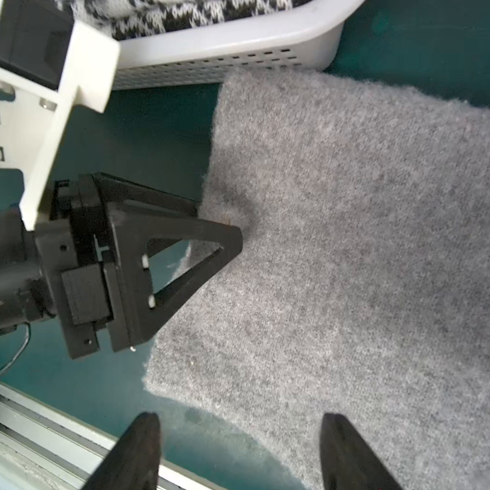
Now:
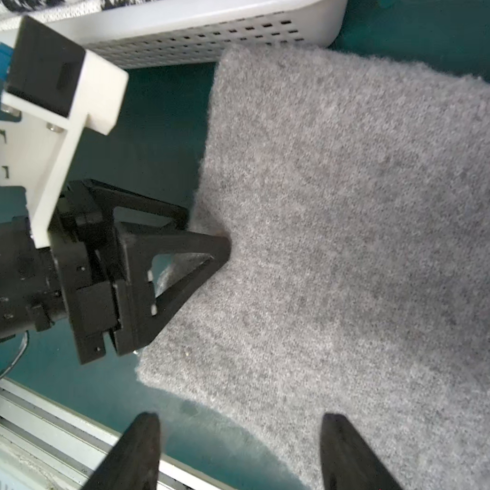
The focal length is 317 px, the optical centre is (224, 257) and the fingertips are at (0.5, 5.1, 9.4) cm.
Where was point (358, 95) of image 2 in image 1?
[353, 117]
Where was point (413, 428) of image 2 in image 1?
[409, 431]
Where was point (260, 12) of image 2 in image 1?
[262, 46]
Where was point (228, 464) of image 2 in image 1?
[232, 470]
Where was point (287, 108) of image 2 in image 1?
[287, 128]
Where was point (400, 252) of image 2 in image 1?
[394, 264]
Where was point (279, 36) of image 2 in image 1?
[279, 61]
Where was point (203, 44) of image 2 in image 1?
[207, 68]
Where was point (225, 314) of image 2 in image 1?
[228, 324]
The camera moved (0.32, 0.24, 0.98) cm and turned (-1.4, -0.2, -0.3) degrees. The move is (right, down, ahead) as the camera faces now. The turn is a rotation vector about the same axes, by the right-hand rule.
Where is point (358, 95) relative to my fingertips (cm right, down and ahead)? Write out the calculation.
In image 1: (353, 117)
Lens distortion: small
With the camera's turn undone = (353, 117) rotated by (1.4, 0.2, 0.3) degrees = (357, 108)
Parallax in y = 108 - 95 = 13 px
Pixels from centre = 108 - 257 = -149 px
Depth = (focal length × move down - pixels from centre × move ahead) / parallax = (317 × 0.24 - (-149) × 0.98) / 13 = (76.08 - (-146.02)) / 13 = 222.1 / 13 = 17.1 cm
Right of the camera ≈ 7.2 cm
Down from the camera ≈ -8.2 cm
From the fingertips = (right, down, depth) - fingertips = (7.2, -8.2, 17.1) - (0.5, 5.1, 9.4) = (6.7, -13.3, 7.7) cm
Between the fingers? no
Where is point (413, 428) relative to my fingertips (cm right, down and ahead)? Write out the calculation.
In image 1: (409, 431)
Lens distortion: small
With the camera's turn undone = (409, 431) rotated by (1.4, 0.2, 0.3) degrees = (407, 422)
Parallax in x = 407 - 413 = -6 px, too small to triangulate
Estimated depth ≈ 16.8 cm
Right of the camera ≈ 10.1 cm
Down from the camera ≈ 8.5 cm
From the fingertips = (right, down, depth) - fingertips = (10.1, 8.5, 16.8) - (0.5, 5.1, 9.4) = (9.6, 3.4, 7.4) cm
Between the fingers? no
